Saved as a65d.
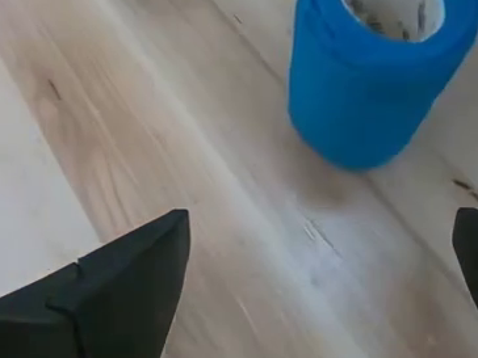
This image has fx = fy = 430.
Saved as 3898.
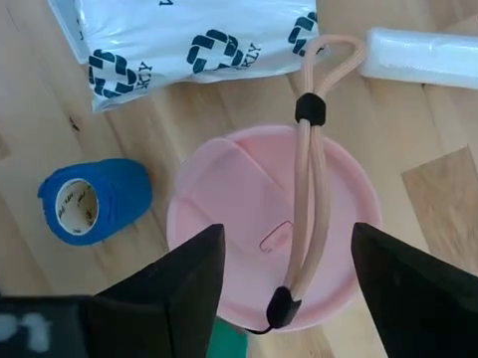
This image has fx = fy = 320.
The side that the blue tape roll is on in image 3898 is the left.
